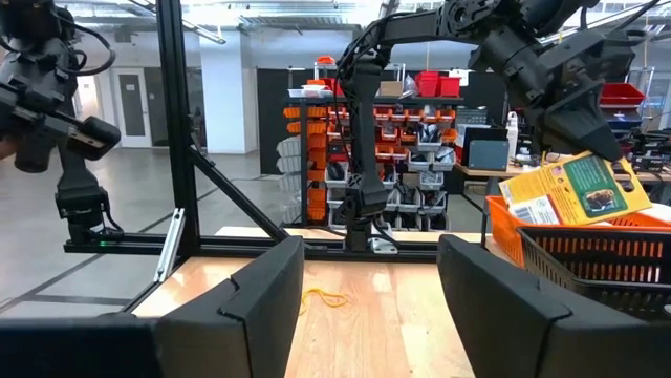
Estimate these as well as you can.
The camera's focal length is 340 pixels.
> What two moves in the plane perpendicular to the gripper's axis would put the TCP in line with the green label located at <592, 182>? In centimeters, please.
Right by 24.8 cm, then down by 5.6 cm.
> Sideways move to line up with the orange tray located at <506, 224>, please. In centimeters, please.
Right by 18.0 cm.
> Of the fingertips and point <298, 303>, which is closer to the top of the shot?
The fingertips.
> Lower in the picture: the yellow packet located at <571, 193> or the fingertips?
The fingertips.
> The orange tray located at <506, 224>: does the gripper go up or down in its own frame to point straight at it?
Down.
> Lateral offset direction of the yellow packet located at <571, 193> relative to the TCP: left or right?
Right.
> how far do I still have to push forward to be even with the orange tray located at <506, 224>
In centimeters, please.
25.1 cm.
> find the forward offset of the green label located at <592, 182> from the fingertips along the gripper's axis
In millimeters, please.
231 mm.
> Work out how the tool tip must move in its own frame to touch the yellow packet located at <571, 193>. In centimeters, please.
Right by 23.3 cm, then down by 7.0 cm, then forward by 23.5 cm.
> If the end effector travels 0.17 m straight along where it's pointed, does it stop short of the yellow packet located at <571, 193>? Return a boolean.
True
